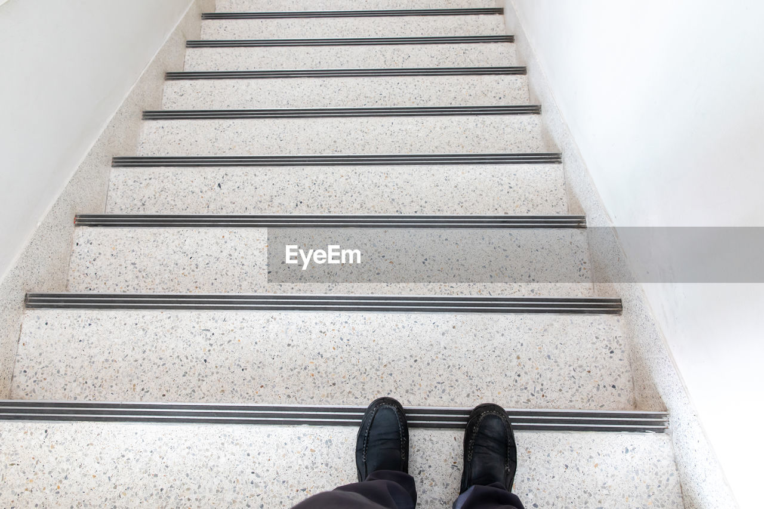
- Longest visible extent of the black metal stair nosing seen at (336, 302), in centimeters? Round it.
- I'd guess 139 centimeters.
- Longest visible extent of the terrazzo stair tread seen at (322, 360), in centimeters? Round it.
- I'd guess 138 centimeters.
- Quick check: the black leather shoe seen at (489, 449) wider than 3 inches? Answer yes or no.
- Yes.
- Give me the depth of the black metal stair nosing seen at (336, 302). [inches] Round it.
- 47 inches or so.
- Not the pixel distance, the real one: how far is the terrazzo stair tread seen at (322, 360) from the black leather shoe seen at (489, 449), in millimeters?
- Around 406 millimeters.
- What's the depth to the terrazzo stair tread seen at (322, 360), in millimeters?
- Maybe 1156 millimeters.
